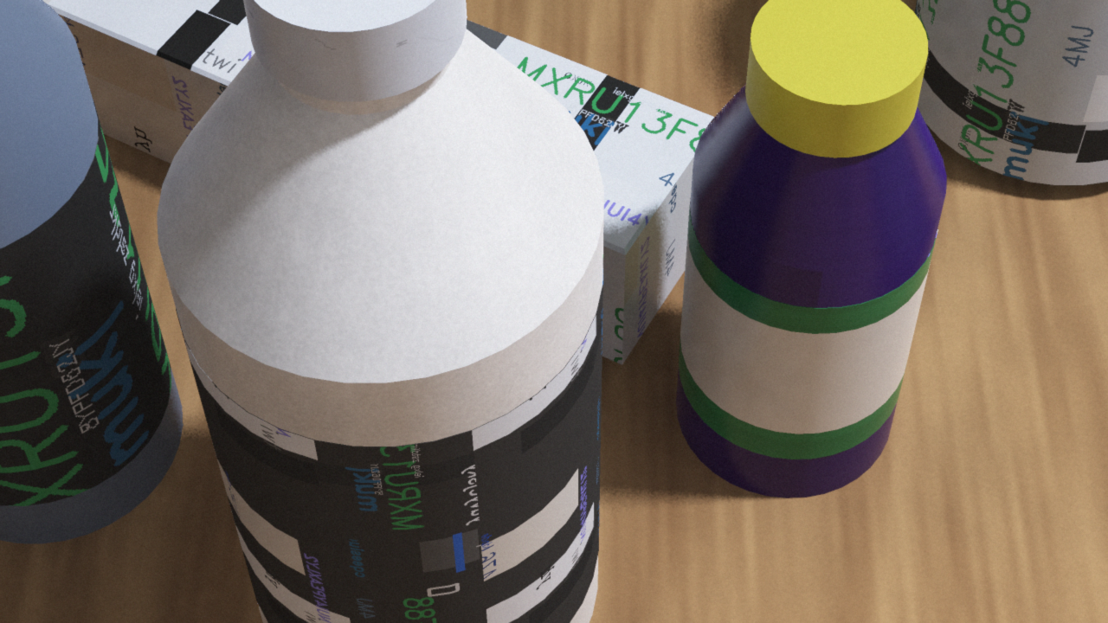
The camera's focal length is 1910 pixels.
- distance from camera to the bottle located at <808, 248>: 335 mm
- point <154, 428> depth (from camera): 390 mm
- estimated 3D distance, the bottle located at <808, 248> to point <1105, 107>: 119 mm
